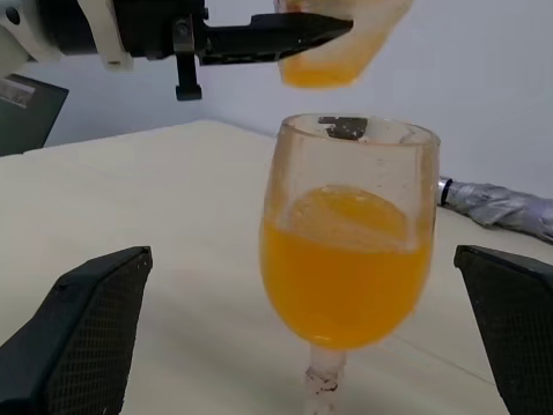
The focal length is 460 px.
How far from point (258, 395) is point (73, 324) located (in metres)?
0.23

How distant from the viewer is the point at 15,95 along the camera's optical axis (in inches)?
39.66

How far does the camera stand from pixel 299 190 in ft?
0.60

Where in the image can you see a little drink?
(341, 43)

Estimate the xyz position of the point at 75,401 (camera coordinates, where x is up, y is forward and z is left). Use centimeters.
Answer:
(-2.8, 6.3, 2.9)

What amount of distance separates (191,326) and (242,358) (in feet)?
0.16

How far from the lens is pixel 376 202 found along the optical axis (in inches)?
6.96

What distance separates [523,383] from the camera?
0.08m

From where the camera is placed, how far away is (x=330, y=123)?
7.52 inches

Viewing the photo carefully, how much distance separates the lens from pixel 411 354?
320mm

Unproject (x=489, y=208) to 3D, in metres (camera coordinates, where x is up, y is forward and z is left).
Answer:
(-0.001, 0.533, -0.247)

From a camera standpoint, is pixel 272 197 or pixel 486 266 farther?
pixel 272 197

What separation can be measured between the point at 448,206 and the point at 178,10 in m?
0.47

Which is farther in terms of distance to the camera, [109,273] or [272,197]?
[272,197]

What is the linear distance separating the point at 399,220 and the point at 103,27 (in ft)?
0.50

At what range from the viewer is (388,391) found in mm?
285

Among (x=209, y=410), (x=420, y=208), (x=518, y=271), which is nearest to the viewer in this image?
(x=518, y=271)

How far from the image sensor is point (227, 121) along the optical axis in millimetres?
902
